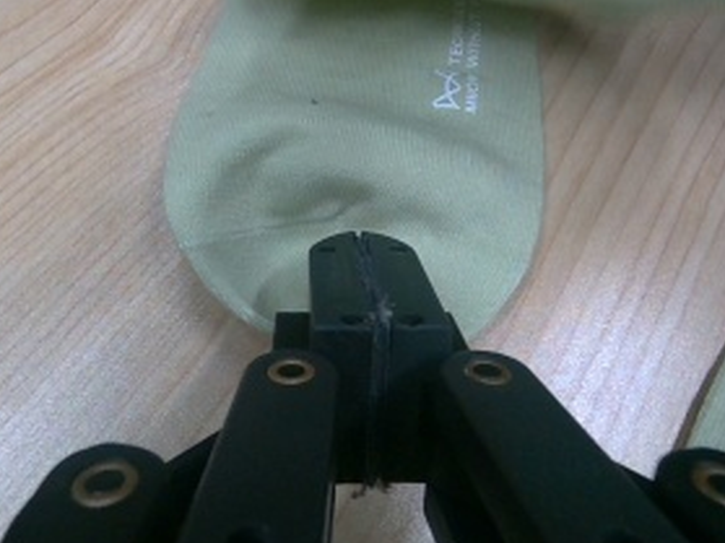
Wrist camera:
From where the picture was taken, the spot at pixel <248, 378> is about 68 millimetres away.
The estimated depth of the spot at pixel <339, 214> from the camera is 103 millimetres.
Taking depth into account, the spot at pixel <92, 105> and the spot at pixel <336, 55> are 57 millimetres apart.
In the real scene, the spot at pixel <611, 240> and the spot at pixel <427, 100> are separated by 50 millimetres, point to point.
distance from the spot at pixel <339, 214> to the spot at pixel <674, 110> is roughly 92 millimetres
